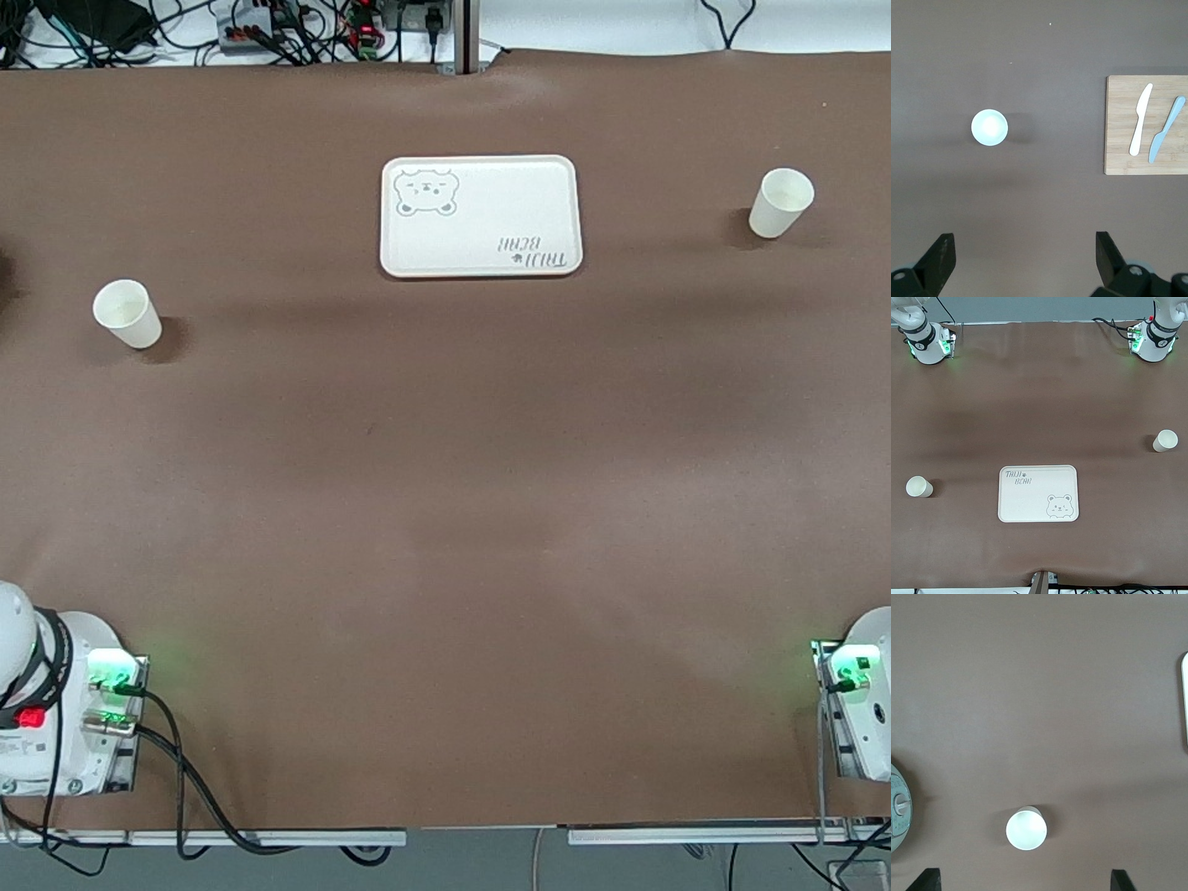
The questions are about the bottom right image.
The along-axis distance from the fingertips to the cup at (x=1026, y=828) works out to 14.7 inches.
